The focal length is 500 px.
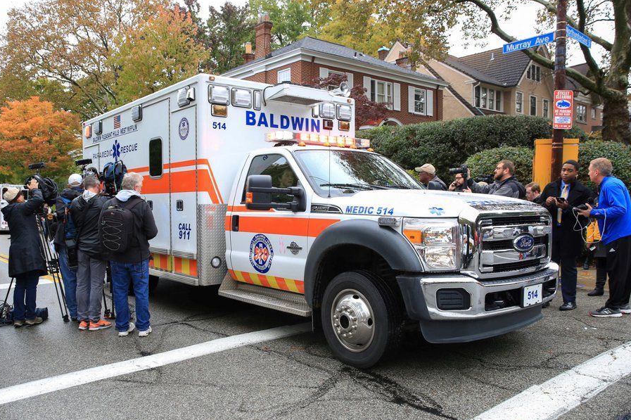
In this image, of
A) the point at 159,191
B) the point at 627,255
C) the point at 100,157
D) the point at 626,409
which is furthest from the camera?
the point at 100,157

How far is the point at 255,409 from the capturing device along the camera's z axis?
11.8ft

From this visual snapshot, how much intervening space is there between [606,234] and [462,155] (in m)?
9.36

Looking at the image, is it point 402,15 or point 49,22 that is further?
point 49,22

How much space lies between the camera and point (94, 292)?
5.90 meters

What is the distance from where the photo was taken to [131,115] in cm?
738

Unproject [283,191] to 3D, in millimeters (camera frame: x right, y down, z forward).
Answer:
(-312, -176, 4850)

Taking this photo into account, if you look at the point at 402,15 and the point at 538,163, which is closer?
the point at 538,163

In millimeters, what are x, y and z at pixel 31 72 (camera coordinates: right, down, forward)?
(-18424, -8890, 32814)

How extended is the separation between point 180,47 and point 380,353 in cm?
2210

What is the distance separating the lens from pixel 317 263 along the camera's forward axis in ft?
14.9

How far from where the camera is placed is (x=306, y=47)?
2660 centimetres

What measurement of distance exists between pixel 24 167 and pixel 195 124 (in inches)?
1214

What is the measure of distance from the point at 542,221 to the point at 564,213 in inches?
70.0

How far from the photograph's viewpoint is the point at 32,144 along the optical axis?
28.8 m

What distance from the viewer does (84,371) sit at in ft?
14.7

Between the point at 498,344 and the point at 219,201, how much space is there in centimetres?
344

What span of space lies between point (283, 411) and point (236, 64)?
46791 mm

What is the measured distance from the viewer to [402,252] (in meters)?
3.93

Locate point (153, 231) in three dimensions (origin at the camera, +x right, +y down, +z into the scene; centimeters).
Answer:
(-177, 23, 550)

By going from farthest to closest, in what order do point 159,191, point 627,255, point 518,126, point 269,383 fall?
point 518,126 → point 159,191 → point 627,255 → point 269,383

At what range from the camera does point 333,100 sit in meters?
6.84

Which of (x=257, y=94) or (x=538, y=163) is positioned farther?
(x=538, y=163)
